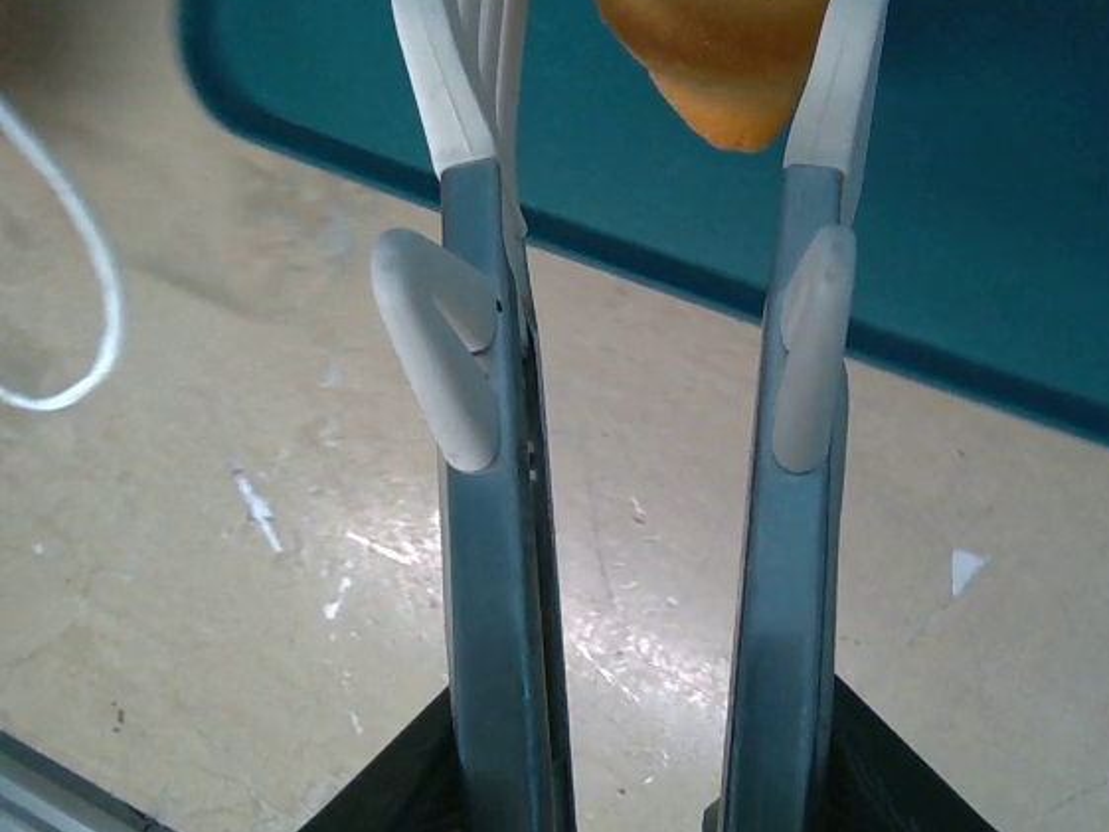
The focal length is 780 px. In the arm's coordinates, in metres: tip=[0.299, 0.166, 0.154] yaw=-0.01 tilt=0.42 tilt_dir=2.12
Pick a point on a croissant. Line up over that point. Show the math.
Croissant: pixel (726, 46)
Where the gripper would land: (644, 711)
Gap right in the picture: about 0.002 m
Gap up in the picture: about 0.097 m
Picture right, in the arm's axes = (cos(yaw), sin(yaw)) = (cos(-0.01), sin(-0.01)) = (1.000, -0.010)
Picture up, in the arm's axes = (-sin(yaw), cos(yaw)) = (0.010, 1.000)
Move = gap right * picture right + gap up * picture up = 0.002 * (1.000, -0.010) + 0.097 * (0.010, 1.000) = (0.003, 0.097) m
New position = tip + move = (0.299, 0.166) + (0.003, 0.097) = (0.302, 0.263) m
Distance to move = sqrt(0.003^2 + 0.097^2) = 0.097 m
Lined up before the move (within 0.02 m)? 0.097 >= 0.02, so no
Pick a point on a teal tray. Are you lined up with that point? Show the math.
Teal tray: pixel (1060, 224)
Where the gripper would land: (644, 711)
Gap right in the picture: about 0.078 m
Gap up in the picture: about 0.075 m
Picture right, in the arm's axes = (cos(yaw), sin(yaw)) = (cos(-0.01), sin(-0.01)) = (1.000, -0.010)
Picture up, in the arm's axes = (-sin(yaw), cos(yaw)) = (0.010, 1.000)
Move = gap right * picture right + gap up * picture up = 0.078 * (1.000, -0.010) + 0.075 * (0.010, 1.000) = (0.079, 0.074) m
New position = tip + move = (0.299, 0.166) + (0.079, 0.074) = (0.378, 0.240) m
Distance to move = sqrt(0.079^2 + 0.074^2) = 0.108 m
Lined up (within 0.02 m)? 0.108 >= 0.02, so no
